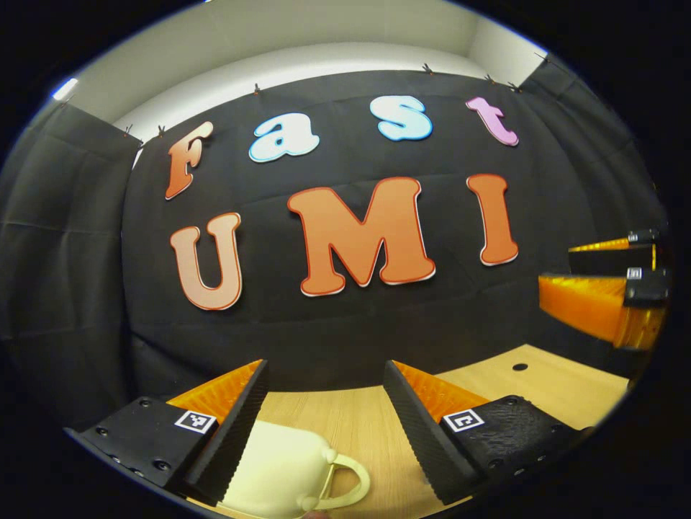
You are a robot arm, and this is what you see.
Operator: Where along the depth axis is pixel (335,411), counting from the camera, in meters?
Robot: 0.562 m
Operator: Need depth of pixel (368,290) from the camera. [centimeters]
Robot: 65.3 cm
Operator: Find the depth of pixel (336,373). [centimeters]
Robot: 67.8 cm
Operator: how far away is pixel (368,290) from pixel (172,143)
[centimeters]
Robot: 111.1 cm
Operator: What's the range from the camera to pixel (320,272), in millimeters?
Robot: 647 mm
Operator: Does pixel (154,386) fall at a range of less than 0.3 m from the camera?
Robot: No
